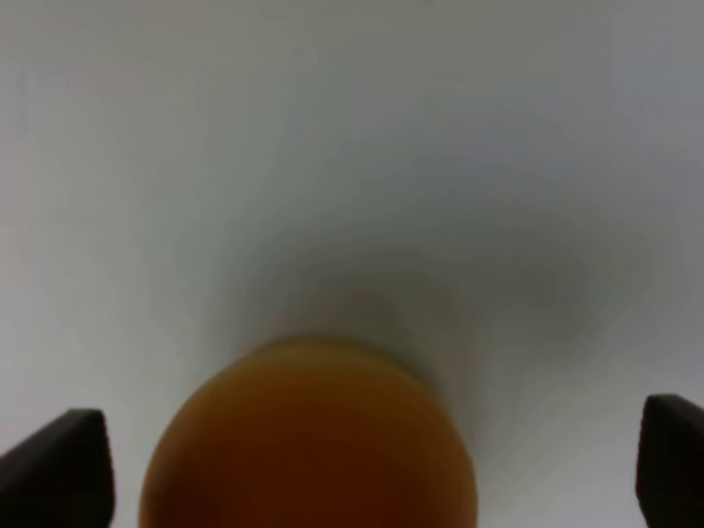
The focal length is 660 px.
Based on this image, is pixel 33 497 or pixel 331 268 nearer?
pixel 33 497

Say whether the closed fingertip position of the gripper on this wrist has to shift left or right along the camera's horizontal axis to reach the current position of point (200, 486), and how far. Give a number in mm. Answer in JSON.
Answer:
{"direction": "left", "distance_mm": 31}

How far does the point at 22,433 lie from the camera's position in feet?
0.56

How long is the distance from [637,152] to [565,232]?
0.02 meters

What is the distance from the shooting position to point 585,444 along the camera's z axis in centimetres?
15.7

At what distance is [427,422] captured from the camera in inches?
4.98

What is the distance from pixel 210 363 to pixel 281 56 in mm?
74

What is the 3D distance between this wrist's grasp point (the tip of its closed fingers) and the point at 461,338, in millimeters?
44

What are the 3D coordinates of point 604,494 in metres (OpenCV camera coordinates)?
(0.061, 0.054, 0.160)

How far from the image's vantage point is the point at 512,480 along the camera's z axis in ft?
0.53

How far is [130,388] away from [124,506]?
0.107 feet

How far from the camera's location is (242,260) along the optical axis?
0.512 feet

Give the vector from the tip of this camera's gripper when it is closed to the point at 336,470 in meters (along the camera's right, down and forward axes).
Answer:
(-0.007, 0.004, -0.005)

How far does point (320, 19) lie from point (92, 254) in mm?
76

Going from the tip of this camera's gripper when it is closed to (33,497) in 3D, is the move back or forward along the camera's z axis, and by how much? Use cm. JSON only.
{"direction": "back", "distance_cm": 2.5}

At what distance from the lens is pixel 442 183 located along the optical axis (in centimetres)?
14.8

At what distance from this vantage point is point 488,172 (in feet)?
0.48

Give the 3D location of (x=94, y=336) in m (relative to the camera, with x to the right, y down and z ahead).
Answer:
(-0.063, 0.017, 0.164)

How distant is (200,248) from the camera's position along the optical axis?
0.16 metres

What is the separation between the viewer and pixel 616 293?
0.15 meters

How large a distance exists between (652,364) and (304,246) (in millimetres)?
84

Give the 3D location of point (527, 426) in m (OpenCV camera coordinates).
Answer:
(0.042, 0.037, 0.158)

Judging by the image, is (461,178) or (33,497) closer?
(33,497)

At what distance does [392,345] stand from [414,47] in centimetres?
6.7

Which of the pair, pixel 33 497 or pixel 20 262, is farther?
pixel 20 262
